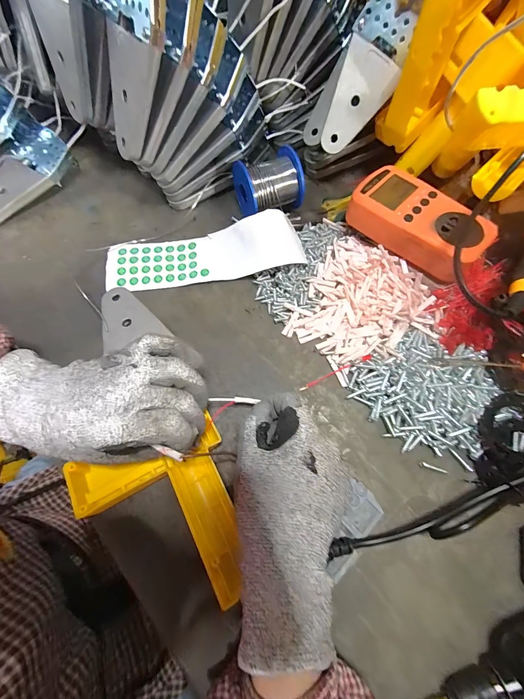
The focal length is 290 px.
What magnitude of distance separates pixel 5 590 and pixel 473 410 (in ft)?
1.32

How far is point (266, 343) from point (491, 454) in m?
0.22

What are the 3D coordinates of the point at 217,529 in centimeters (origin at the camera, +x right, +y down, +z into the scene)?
(-3.3, 13.3, 21.6)

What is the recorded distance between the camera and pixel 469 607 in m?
0.21

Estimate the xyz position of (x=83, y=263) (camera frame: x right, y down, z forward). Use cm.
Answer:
(-19.9, -9.6, 32.6)

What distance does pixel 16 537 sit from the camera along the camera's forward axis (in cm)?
26.9

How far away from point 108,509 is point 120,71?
36.6 cm

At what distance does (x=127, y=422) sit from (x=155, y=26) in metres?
0.28

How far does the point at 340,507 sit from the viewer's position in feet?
0.65

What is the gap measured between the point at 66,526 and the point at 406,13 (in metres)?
0.62

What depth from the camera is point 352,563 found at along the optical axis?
0.23 m

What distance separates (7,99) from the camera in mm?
350

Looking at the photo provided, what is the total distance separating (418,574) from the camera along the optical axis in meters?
0.22

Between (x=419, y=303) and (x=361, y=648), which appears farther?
(x=419, y=303)

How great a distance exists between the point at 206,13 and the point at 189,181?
0.13 m

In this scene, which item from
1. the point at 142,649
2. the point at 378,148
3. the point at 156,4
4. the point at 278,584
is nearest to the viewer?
the point at 278,584

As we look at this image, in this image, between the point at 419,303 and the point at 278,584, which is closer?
the point at 278,584

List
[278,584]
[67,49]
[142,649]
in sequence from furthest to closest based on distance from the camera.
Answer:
[142,649] → [67,49] → [278,584]

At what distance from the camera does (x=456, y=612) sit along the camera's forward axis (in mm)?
215

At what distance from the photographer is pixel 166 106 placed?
10.32 inches

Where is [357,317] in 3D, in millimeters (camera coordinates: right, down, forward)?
(95, -32, 289)

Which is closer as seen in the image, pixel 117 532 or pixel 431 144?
pixel 117 532

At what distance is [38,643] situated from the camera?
204 mm
